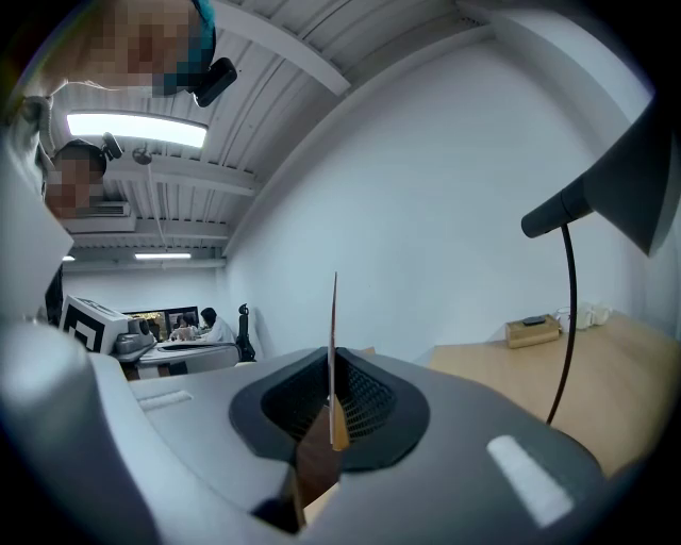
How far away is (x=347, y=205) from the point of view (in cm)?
113.0

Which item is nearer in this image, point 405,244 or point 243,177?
point 405,244

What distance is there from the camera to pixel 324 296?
132.8 cm

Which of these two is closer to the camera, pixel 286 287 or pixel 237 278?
pixel 286 287

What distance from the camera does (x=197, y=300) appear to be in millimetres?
3421

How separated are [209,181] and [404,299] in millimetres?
2360

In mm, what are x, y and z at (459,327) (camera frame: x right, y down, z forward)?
(620, 293, 688)

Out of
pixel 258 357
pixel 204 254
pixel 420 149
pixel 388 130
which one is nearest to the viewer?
pixel 420 149

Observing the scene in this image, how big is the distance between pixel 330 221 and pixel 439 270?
0.863 metres

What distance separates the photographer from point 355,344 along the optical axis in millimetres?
1123

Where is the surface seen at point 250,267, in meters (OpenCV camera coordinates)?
(-1.429, -0.045, 2.429)

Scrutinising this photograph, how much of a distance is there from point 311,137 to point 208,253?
13.700 feet

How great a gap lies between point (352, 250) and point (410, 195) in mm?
515

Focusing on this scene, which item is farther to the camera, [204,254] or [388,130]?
[204,254]

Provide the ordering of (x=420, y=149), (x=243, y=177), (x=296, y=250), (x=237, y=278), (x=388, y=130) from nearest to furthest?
(x=420, y=149) → (x=388, y=130) → (x=296, y=250) → (x=243, y=177) → (x=237, y=278)

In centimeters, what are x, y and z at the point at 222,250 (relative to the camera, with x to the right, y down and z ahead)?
(-300.3, -51.5, 364.8)

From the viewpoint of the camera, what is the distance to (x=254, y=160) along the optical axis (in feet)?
5.555

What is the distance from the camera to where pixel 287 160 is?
1.485 m

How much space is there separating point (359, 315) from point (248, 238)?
2303mm

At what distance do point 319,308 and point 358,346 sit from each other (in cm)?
46.2

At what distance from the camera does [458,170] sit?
0.645 metres

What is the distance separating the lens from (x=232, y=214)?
2719 millimetres

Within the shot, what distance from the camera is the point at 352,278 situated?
1.128m
